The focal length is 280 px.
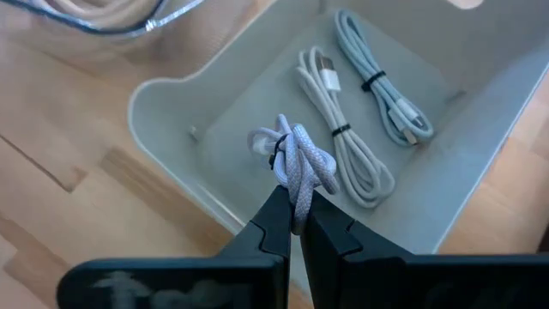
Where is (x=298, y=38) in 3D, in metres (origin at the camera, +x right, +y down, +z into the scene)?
(0.020, -0.092, 0.223)

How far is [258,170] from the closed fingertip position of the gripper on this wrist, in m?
0.088

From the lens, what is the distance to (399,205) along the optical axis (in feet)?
0.545

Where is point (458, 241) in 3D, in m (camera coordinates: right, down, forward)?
(0.124, 0.059, 0.186)

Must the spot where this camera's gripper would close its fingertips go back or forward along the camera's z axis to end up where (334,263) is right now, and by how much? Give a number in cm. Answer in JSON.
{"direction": "back", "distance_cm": 4.1}

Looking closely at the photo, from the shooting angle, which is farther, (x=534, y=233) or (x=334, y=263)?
(x=534, y=233)

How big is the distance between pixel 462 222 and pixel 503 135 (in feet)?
0.294

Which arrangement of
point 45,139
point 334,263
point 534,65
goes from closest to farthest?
point 334,263
point 534,65
point 45,139

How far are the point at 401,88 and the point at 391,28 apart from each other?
0.163 ft

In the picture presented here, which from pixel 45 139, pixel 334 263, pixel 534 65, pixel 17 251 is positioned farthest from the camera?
pixel 45 139

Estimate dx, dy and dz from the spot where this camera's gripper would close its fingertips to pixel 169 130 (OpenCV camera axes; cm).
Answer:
(-6.9, -3.2, 4.8)

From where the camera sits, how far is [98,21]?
0.171 meters

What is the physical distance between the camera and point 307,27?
0.226 m

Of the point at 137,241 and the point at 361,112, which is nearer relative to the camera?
the point at 137,241

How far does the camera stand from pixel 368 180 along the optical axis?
18.8 centimetres

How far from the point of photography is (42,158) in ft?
0.636

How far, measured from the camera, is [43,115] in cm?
20.2

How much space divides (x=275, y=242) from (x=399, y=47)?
216mm

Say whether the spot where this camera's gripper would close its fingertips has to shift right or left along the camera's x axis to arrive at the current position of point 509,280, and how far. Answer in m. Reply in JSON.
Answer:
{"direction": "right", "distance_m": 0.020}

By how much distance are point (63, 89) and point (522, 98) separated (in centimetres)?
28.7

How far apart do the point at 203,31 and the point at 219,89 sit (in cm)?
7.5

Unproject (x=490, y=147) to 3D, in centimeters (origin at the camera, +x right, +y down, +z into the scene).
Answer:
(10.0, -0.3, 12.7)

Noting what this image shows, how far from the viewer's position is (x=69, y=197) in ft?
0.614

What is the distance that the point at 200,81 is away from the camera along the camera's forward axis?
158mm

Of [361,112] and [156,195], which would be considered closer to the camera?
[156,195]

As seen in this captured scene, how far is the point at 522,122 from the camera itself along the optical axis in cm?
21.0
